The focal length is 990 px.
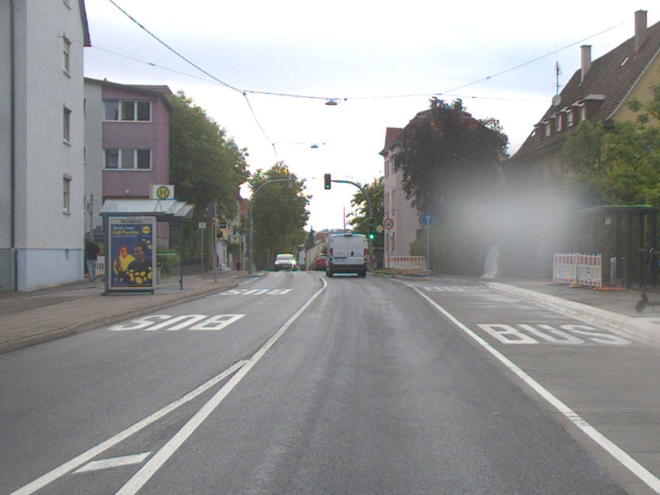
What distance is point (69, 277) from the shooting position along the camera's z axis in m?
40.6

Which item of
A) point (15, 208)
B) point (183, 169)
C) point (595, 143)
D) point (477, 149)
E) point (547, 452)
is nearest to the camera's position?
point (547, 452)

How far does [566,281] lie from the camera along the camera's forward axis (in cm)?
3366

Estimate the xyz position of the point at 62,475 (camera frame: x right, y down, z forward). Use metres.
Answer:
(-1.85, 1.51, 7.17)

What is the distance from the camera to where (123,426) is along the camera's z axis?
9240 millimetres

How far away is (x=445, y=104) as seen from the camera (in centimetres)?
6793

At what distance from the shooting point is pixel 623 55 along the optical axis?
2347 inches

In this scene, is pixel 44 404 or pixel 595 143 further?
pixel 595 143

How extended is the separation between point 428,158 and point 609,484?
61196mm

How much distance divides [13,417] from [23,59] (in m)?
26.5

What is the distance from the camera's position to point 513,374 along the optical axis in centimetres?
1180

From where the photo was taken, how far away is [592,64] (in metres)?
67.6

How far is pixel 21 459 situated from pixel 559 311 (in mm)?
17546

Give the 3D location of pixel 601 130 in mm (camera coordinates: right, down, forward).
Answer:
(13089, -5398, 46905)

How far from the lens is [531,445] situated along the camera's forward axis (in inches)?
307

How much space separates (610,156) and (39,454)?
37.9 metres

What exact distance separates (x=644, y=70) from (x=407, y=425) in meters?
47.0

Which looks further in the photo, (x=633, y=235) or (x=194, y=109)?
(x=194, y=109)

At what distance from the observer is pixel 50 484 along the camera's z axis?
6.96 metres

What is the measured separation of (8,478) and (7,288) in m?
28.4

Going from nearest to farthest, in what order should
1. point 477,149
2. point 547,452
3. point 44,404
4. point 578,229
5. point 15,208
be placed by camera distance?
point 547,452
point 44,404
point 15,208
point 578,229
point 477,149

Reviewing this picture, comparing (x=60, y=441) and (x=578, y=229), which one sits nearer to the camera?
(x=60, y=441)

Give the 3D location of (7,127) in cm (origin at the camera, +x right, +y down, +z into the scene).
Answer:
(-1056, -377, 3413)
